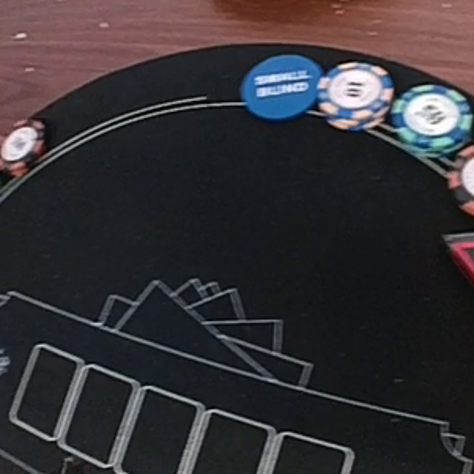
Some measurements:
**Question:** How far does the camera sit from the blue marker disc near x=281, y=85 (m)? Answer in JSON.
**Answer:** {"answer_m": 0.305}

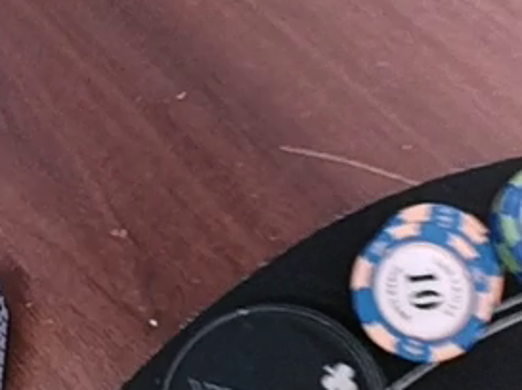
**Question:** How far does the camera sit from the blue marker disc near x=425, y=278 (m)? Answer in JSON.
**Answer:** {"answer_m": 0.181}

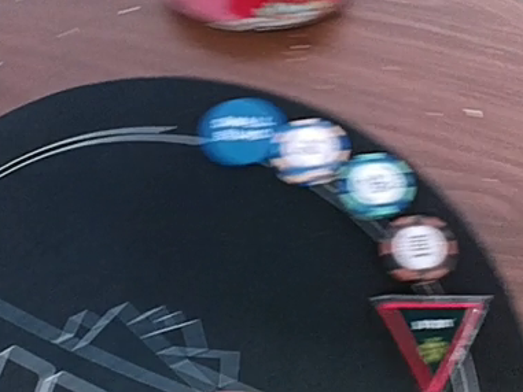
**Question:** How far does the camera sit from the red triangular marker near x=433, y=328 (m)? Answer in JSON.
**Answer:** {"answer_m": 0.239}

